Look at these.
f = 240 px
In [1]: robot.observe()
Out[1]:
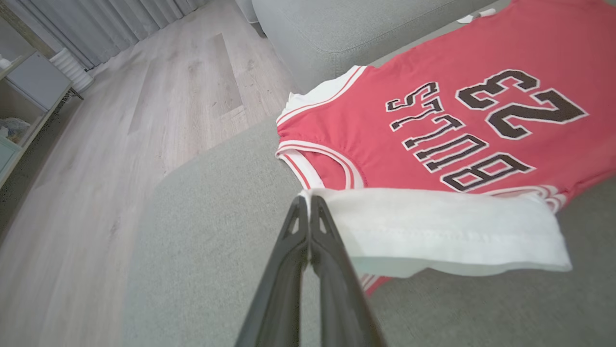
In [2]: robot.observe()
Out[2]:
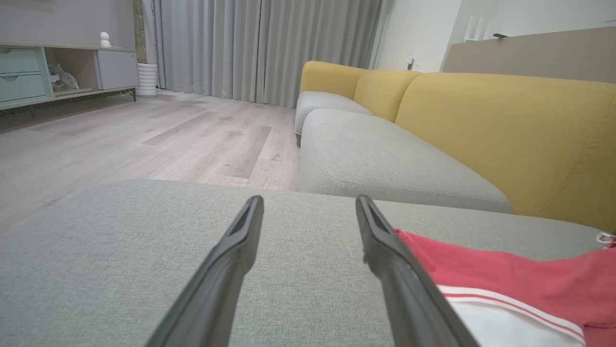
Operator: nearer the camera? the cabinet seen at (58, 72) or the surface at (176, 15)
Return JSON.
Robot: {"answer": "cabinet seen at (58, 72)"}
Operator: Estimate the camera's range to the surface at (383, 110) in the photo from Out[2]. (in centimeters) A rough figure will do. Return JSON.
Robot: {"answer_cm": 173}
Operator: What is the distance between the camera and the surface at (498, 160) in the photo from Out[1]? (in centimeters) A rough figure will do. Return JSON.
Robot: {"answer_cm": 20}
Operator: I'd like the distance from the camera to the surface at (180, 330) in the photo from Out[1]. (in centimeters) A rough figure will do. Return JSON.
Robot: {"answer_cm": 22}
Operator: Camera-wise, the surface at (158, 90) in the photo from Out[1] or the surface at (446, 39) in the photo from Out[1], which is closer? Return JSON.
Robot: {"answer": "surface at (446, 39) in the photo from Out[1]"}
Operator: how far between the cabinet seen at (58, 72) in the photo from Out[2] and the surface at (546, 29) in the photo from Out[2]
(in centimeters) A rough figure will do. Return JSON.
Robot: {"answer_cm": 323}
